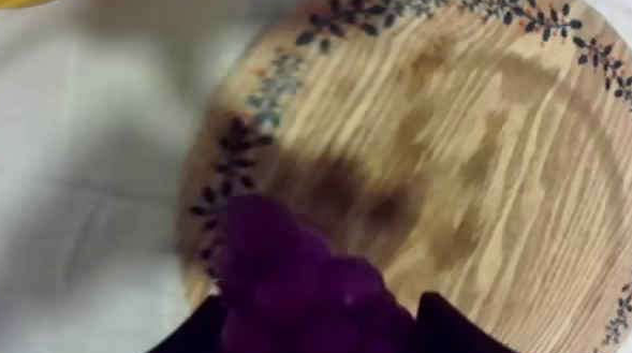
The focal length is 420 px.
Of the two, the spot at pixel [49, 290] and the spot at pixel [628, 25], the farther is the spot at pixel [49, 290].
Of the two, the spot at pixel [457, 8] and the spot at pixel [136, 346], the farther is the spot at pixel [136, 346].
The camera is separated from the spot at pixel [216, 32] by 0.209 meters.
